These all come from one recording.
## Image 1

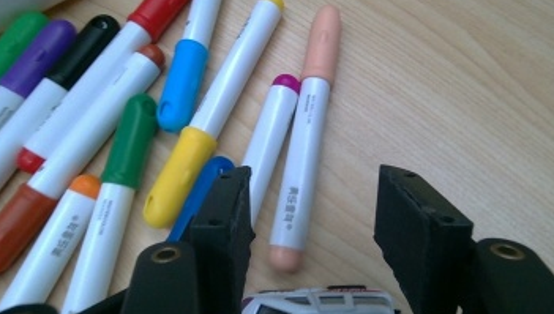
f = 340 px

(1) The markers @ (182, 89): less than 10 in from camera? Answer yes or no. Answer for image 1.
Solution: Yes.
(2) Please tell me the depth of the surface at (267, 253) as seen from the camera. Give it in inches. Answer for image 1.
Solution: 6.0 in.
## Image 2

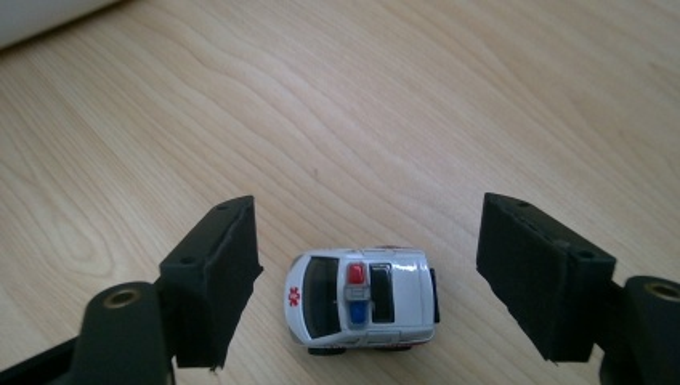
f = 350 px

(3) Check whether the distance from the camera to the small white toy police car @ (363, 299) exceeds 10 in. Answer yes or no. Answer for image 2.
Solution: No.
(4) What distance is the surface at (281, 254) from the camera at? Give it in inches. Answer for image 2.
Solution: 6.6 in.
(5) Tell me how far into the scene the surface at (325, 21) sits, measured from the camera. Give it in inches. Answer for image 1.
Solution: 6.8 in.
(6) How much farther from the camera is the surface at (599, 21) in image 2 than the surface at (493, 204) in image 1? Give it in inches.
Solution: 2.6 in.
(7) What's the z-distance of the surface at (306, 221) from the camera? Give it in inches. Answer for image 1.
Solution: 5.7 in.
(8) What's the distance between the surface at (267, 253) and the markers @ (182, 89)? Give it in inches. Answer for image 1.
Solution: 3.4 in.
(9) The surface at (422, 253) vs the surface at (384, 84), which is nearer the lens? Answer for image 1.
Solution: The surface at (422, 253).
